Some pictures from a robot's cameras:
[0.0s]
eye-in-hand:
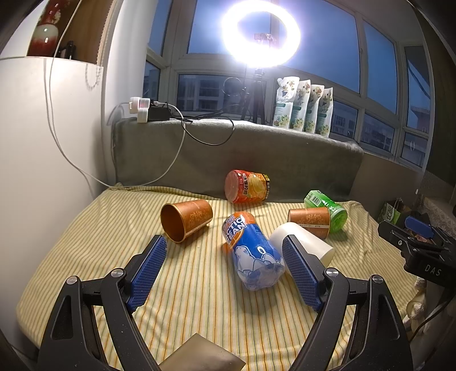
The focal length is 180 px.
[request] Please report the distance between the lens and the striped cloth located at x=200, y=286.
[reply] About 222 millimetres
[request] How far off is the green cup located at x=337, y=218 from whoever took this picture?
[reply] About 330 millimetres
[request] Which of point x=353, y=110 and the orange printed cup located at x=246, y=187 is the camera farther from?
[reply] Point x=353, y=110
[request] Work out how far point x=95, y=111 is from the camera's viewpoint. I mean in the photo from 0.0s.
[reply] About 377 millimetres
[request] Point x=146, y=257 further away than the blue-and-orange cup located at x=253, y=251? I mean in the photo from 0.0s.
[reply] No
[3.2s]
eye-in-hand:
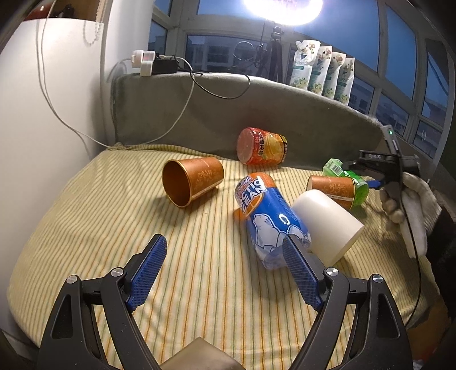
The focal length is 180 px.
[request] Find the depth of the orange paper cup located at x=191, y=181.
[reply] About 231 millimetres
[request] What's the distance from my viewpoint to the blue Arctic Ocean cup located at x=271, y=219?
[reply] About 180 millimetres
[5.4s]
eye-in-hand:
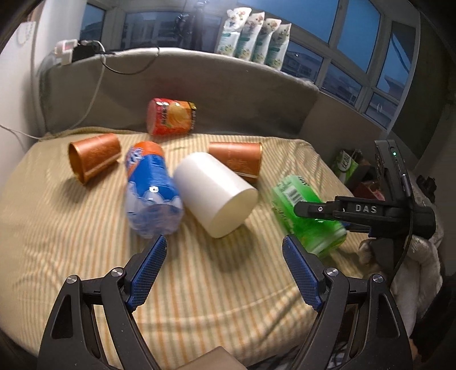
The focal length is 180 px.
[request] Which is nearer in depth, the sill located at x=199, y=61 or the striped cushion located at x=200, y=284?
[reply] The striped cushion
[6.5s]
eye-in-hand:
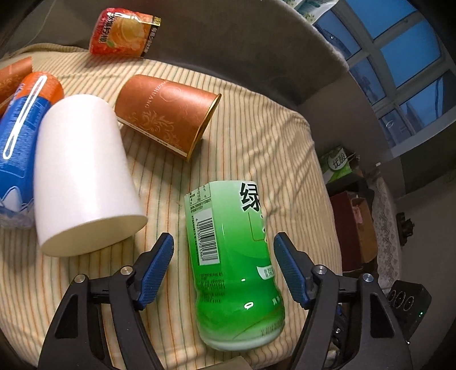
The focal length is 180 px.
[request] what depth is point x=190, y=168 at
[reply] About 174 millimetres
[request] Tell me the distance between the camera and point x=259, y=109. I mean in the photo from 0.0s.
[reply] About 541 millimetres
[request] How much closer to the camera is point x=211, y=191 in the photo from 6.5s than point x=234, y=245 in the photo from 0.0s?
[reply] 138 millimetres
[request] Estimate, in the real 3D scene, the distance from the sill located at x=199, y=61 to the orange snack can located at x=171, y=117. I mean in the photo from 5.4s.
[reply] About 161 millimetres
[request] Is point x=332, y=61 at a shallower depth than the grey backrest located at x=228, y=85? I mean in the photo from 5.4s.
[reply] No
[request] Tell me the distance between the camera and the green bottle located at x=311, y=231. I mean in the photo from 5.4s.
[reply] About 186 millimetres
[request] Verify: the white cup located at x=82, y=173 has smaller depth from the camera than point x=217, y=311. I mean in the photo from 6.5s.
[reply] Yes
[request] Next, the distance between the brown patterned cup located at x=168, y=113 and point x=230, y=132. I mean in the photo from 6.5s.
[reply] About 116 millimetres
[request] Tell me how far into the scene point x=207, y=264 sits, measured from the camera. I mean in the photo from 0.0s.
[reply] About 260 millimetres
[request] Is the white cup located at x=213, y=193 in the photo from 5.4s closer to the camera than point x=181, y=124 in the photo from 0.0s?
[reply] Yes
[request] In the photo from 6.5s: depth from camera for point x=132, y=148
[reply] About 148 millimetres
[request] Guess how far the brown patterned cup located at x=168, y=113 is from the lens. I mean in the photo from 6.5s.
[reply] About 119 millimetres
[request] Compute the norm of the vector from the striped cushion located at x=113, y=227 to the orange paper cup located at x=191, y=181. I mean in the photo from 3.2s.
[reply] About 131 millimetres
